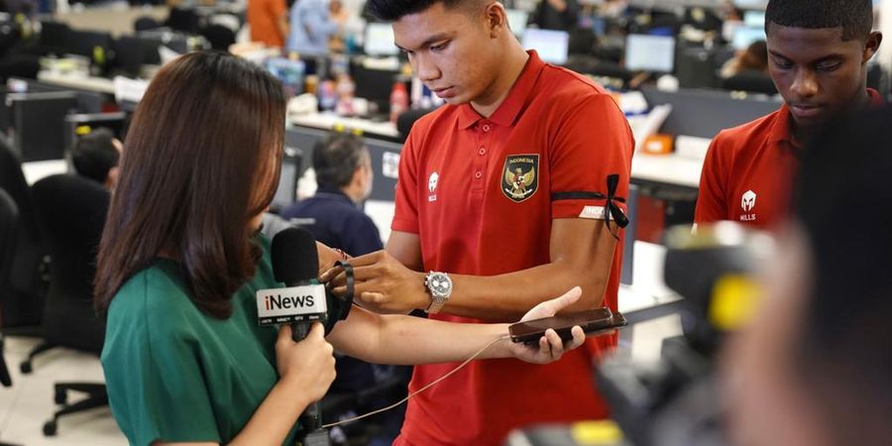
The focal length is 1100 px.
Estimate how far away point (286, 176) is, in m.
5.086
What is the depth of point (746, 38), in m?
10.781
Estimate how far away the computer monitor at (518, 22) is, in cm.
1191.4
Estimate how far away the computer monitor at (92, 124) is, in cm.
599.6
